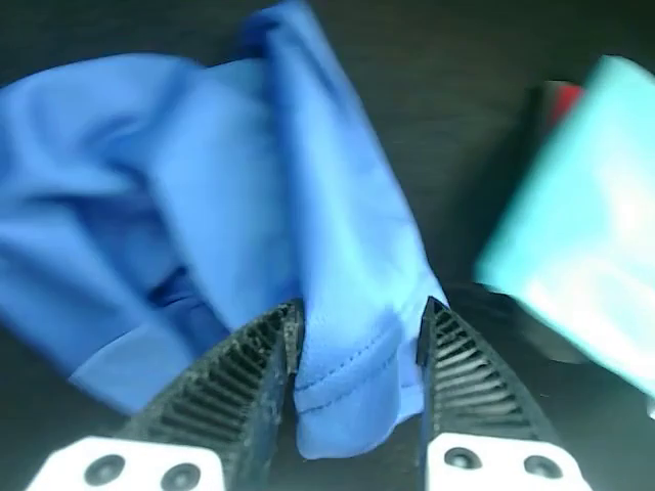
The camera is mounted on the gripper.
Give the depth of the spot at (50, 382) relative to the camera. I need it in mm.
about 254 mm
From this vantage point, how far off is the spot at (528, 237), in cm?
about 23 cm
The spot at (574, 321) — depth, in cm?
about 21 cm
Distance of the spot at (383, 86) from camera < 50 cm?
yes
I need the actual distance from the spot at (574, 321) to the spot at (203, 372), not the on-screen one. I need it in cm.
about 18 cm
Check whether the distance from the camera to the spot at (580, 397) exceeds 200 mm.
yes
